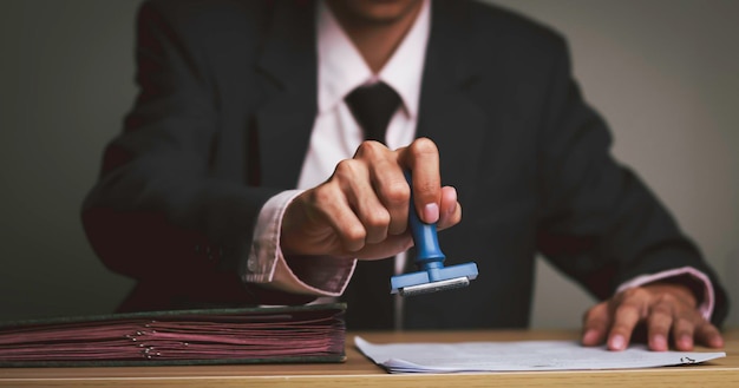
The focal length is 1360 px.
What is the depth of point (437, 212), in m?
0.944
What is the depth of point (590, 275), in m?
1.626
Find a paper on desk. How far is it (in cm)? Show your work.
Pixel: (521, 355)
Edges: (354, 341), (723, 355)
Apparent size = sqrt((723 - 354)^2 + (355 - 341)^2) = 369 px
Physical size: about 26.6 cm
Distance = focal length * physical size / apparent size = 1360 * 26.6 / 369 = 98.0 cm
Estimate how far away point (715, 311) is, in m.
1.313
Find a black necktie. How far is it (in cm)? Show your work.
Pixel: (380, 271)
Edges: (368, 328), (373, 85)
Apparent size = sqrt((373 - 368)^2 + (328 - 85)^2) = 243 px
Physical size: about 28.3 cm
Distance = focal length * physical size / apparent size = 1360 * 28.3 / 243 = 158.4 cm
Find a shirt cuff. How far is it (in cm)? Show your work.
Pixel: (280, 268)
Edges: (255, 227), (339, 295)
Apparent size = sqrt((339 - 255)^2 + (295 - 227)^2) = 108 px
Physical size: about 8.3 cm
Distance = focal length * physical size / apparent size = 1360 * 8.3 / 108 = 104.5 cm
